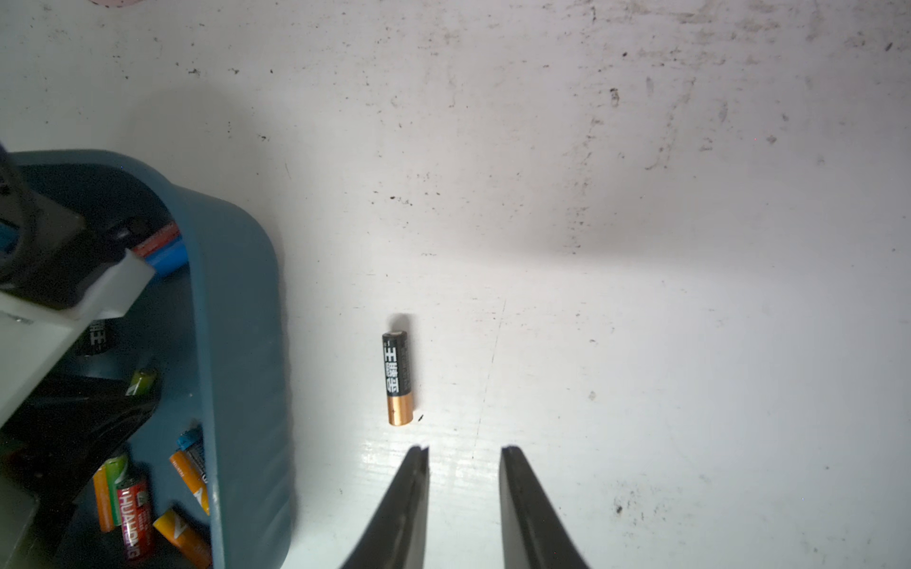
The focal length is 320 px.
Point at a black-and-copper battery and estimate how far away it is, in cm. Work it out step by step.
Location: (400, 399)
Edges: (394, 331), (402, 424)
Apparent size = √((402 - 394)² + (424 - 331)²) = 93 px
True size ≈ 4.9 cm
Depth = focal length · true size / apparent size = 320 · 4.9 / 93 = 16.9 cm
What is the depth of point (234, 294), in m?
0.146
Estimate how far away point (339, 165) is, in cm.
18.4
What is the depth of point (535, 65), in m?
0.170
